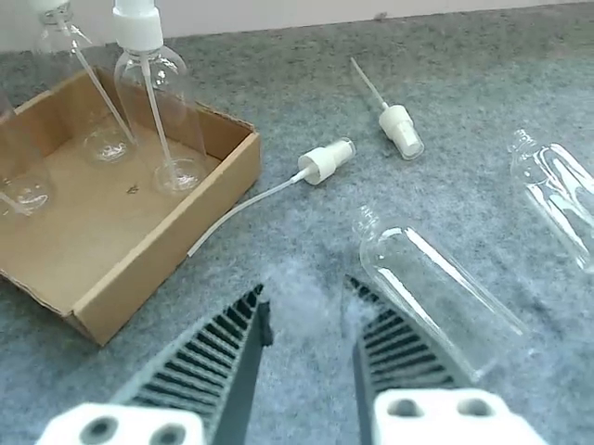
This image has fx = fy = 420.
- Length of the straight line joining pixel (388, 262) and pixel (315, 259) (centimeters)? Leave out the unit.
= 4.6
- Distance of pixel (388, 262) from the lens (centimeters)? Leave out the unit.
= 26.1
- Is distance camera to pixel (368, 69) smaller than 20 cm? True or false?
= false
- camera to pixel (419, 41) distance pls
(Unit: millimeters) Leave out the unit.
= 422
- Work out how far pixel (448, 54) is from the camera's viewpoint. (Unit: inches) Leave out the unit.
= 16.1
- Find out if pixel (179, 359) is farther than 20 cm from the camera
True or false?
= false
